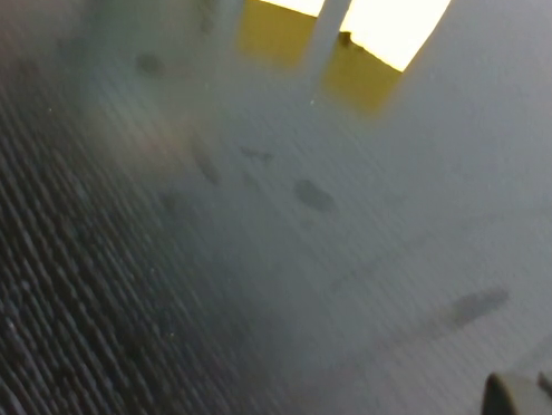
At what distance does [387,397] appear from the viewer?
218 millimetres

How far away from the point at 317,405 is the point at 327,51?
15.4cm

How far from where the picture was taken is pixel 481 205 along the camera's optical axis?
27.8 cm

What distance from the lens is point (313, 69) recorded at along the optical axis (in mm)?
284

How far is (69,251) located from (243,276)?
0.057 meters

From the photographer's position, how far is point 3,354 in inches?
7.27

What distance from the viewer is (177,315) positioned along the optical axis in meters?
0.211

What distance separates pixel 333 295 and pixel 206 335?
48 mm

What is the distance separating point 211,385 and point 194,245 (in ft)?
0.157

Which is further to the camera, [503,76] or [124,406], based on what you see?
[503,76]

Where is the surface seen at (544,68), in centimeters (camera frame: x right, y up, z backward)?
(12.9, 6.6, -33.3)

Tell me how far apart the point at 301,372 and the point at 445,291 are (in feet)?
0.220

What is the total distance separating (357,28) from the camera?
30.2 centimetres

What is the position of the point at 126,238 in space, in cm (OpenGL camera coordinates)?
(-4.9, -1.0, -21.9)

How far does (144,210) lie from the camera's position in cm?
22.6

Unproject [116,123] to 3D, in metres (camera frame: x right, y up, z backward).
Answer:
(-0.057, 0.030, -0.241)

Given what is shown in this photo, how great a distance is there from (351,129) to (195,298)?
100mm

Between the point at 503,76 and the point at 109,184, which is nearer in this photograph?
the point at 109,184

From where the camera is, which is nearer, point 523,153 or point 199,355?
point 199,355

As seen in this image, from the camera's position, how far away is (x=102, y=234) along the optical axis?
21.7 cm

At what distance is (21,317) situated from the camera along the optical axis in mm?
191
